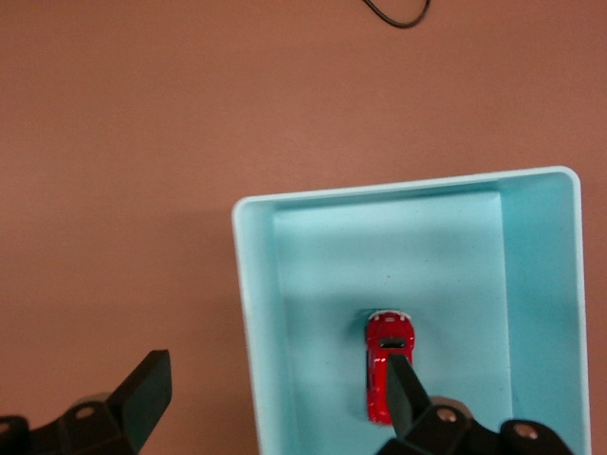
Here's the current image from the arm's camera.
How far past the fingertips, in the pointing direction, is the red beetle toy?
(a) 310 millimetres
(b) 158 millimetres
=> b
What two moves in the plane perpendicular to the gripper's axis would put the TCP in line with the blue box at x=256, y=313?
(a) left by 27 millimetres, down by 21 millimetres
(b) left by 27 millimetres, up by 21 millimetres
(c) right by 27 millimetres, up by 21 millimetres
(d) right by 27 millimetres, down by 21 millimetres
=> a
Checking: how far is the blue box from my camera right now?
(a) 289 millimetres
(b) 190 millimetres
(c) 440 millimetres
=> a
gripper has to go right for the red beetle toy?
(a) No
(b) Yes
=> b
